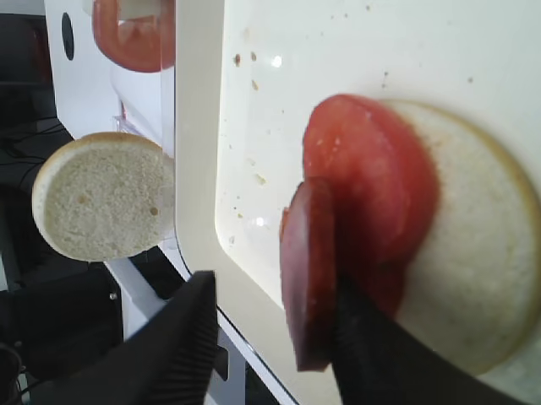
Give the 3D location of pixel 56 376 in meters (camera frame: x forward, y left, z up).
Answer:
(0.395, 0.206, -0.178)

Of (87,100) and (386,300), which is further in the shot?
(87,100)

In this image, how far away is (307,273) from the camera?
10.5 cm

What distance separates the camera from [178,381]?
8.1 cm

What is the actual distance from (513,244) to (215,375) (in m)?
0.377

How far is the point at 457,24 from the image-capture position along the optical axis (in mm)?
120

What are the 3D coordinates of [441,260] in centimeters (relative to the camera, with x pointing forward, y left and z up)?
(12.2, -5.0, -2.1)

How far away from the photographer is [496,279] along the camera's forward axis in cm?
11.1

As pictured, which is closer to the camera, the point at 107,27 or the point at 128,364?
the point at 128,364

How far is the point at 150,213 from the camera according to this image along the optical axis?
287mm

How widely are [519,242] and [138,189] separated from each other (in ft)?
0.751

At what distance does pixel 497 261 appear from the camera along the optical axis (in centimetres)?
11.0

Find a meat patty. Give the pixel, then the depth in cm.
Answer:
(308, 271), 10.5 cm

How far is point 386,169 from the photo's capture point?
0.117m

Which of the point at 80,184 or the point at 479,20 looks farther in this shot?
the point at 80,184

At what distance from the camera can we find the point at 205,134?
24.4cm

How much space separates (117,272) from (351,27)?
35.4 centimetres
